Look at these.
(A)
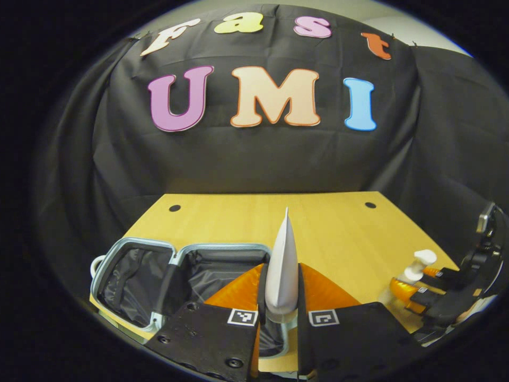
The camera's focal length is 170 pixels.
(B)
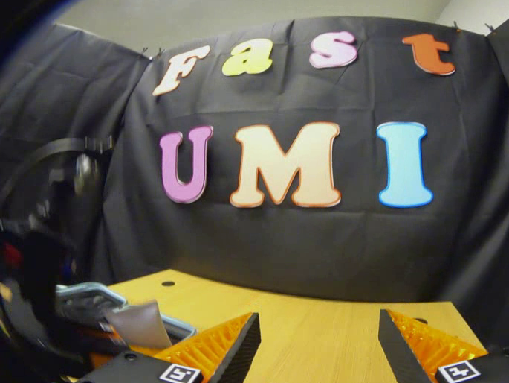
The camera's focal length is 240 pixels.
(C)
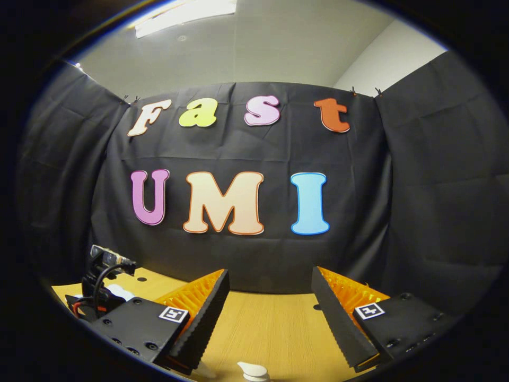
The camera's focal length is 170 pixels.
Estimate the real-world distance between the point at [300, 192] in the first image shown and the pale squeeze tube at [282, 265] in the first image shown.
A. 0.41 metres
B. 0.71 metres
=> B. 0.71 metres
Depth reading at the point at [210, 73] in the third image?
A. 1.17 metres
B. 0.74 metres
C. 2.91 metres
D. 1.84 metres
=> D. 1.84 metres
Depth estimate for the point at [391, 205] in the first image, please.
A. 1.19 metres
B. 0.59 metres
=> B. 0.59 metres
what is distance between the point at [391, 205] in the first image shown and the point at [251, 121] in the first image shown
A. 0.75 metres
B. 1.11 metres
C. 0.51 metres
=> A. 0.75 metres
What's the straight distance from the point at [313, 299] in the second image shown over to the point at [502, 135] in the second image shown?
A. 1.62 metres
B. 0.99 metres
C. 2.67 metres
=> B. 0.99 metres
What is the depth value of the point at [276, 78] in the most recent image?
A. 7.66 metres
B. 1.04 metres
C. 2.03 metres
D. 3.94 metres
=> C. 2.03 metres
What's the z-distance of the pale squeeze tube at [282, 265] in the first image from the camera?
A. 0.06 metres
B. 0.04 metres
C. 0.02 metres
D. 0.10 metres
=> D. 0.10 metres
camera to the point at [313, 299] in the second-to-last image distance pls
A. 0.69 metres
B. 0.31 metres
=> A. 0.69 metres
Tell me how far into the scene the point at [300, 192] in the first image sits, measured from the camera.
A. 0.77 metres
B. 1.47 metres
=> A. 0.77 metres
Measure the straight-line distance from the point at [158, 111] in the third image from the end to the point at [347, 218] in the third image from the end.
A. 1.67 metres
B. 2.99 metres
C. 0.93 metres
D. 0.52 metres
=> C. 0.93 metres
